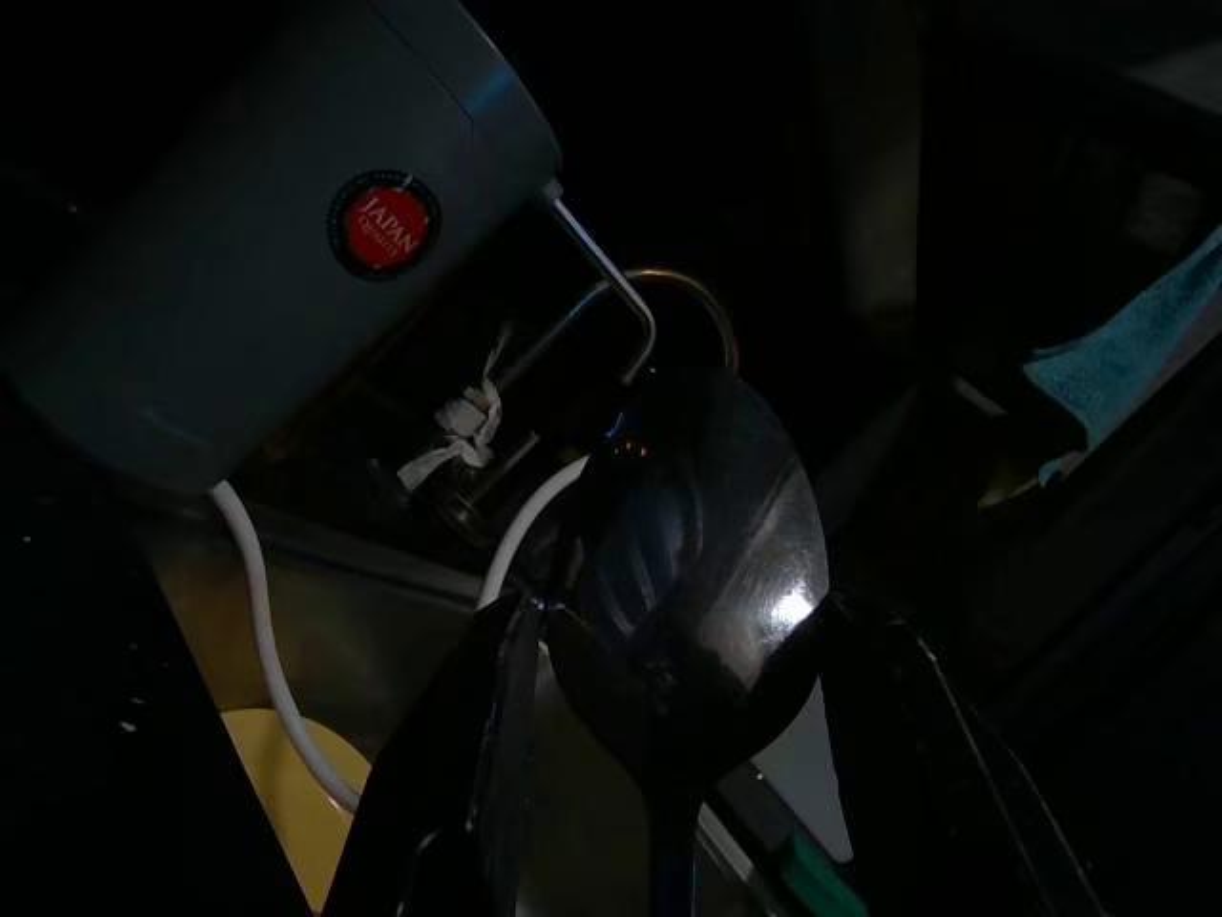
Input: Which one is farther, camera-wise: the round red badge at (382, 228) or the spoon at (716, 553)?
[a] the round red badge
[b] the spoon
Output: a
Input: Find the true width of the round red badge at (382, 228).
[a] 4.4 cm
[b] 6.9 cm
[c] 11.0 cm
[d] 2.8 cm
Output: a
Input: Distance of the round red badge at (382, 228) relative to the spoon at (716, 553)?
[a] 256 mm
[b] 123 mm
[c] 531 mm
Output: a
